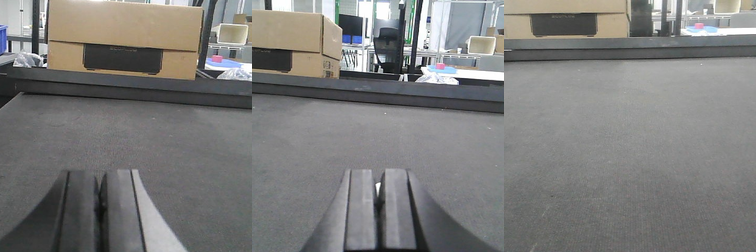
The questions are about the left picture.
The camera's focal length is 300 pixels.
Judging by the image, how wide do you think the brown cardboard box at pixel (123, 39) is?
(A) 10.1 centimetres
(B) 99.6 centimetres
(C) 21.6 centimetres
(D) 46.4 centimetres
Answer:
(C)
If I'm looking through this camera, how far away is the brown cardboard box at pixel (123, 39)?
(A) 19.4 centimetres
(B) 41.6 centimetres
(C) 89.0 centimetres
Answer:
(C)
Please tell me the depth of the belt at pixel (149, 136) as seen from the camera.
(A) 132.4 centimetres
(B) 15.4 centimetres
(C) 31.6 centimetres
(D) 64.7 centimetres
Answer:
(D)
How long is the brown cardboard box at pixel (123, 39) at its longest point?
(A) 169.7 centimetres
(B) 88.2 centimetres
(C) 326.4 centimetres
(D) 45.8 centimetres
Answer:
(D)
